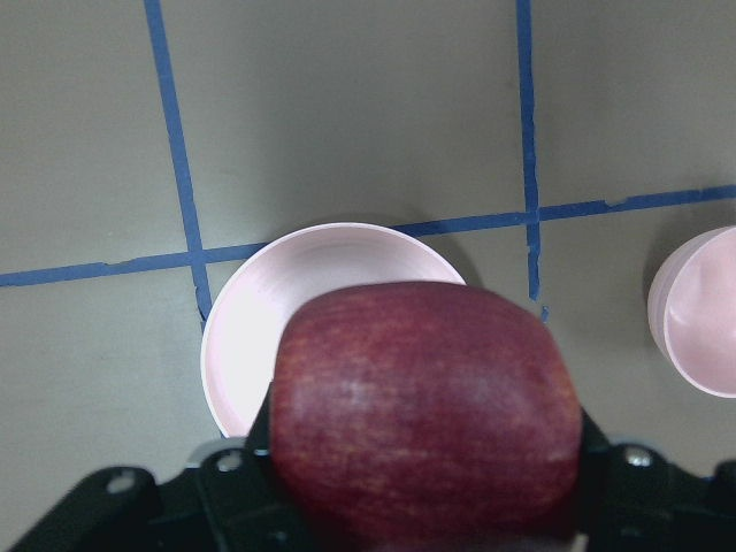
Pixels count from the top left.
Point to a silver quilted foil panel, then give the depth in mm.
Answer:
I can't find the silver quilted foil panel in this picture.
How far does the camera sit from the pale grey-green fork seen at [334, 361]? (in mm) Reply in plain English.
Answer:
This photo doesn't show any pale grey-green fork.
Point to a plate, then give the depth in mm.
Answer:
[247, 334], 380 mm
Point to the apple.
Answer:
[422, 424]
